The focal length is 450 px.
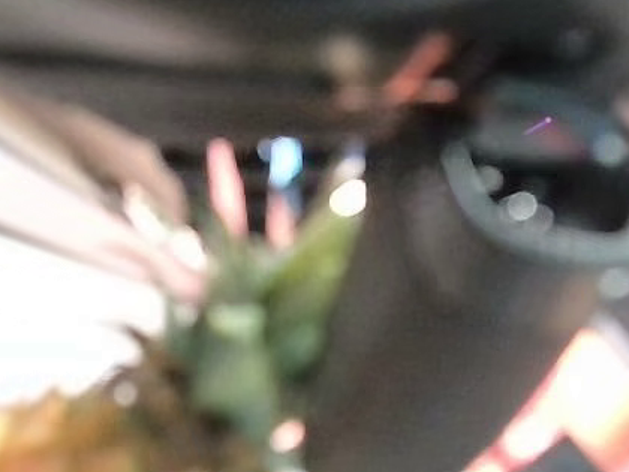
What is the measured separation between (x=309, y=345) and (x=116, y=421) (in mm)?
45

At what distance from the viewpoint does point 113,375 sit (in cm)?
10.0

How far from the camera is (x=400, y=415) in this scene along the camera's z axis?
0.221 ft

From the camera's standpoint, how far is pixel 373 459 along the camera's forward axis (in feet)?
0.25

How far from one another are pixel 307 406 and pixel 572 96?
70mm

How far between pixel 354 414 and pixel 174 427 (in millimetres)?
45

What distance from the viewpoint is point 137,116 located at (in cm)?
6.1

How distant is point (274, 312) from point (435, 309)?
0.198 feet

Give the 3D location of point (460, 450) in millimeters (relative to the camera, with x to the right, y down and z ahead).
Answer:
(23, 33, 70)

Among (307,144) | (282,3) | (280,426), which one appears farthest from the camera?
(280,426)

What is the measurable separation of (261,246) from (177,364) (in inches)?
1.49

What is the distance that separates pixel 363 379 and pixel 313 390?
0.02m

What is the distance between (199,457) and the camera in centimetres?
9.4

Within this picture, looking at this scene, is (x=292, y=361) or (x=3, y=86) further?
(x=292, y=361)

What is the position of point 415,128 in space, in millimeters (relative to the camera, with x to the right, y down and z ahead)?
(13, -13, 59)

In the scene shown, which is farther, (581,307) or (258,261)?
(258,261)

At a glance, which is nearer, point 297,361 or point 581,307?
point 581,307

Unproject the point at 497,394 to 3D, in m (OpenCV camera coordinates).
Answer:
(0.024, 0.021, 0.061)

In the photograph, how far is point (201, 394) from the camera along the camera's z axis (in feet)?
0.32

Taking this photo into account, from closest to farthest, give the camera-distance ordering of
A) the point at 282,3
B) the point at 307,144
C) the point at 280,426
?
1. the point at 282,3
2. the point at 307,144
3. the point at 280,426

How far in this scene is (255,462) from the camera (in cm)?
9.8

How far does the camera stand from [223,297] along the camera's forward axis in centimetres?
11.1

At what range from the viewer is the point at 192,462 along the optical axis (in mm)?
93
